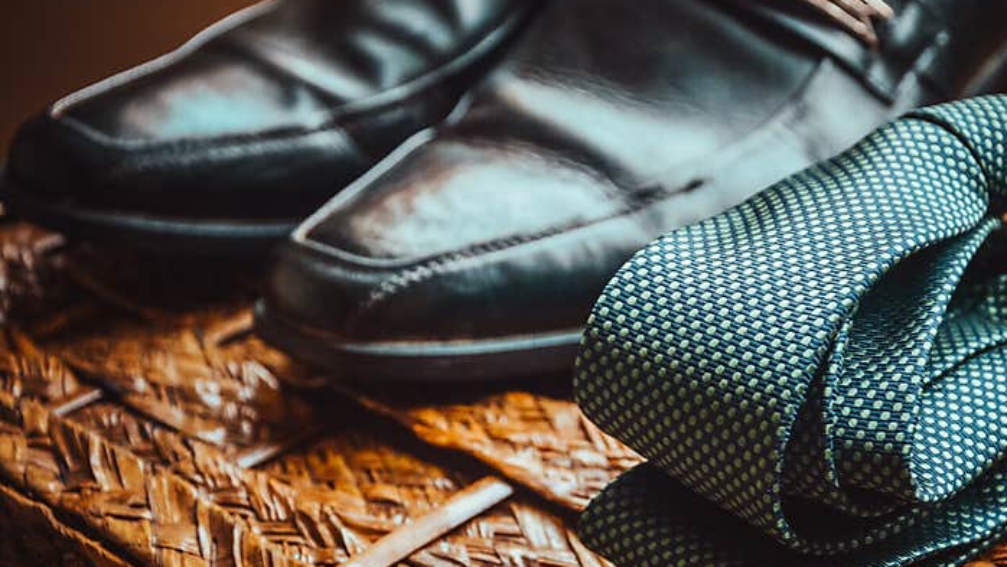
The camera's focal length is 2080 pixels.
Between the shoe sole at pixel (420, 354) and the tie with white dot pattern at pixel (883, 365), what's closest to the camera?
the tie with white dot pattern
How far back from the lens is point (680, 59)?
67.0 centimetres
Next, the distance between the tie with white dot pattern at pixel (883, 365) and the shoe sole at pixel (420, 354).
15.9 centimetres
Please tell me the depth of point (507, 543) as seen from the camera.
58.2 centimetres
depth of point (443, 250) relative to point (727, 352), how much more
10.5 centimetres
